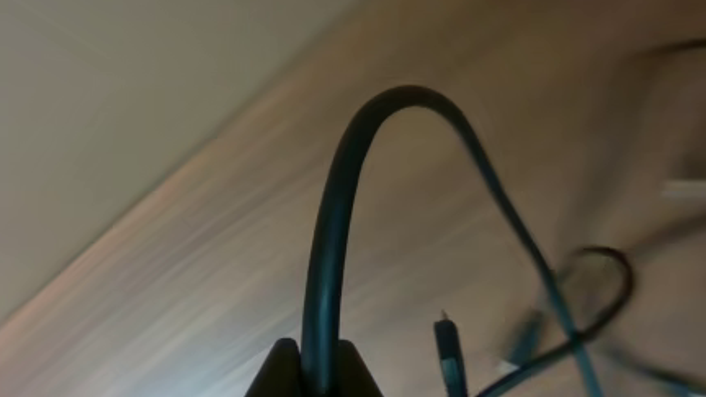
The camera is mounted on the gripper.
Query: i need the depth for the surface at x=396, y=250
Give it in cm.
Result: 46.5 cm
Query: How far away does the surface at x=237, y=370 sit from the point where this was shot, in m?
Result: 0.500 m
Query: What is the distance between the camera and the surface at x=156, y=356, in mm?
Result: 542 mm
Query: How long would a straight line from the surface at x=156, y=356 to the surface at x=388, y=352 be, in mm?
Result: 253 mm
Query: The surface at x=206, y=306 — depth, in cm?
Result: 53.1 cm
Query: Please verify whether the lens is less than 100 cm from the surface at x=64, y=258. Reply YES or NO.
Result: YES
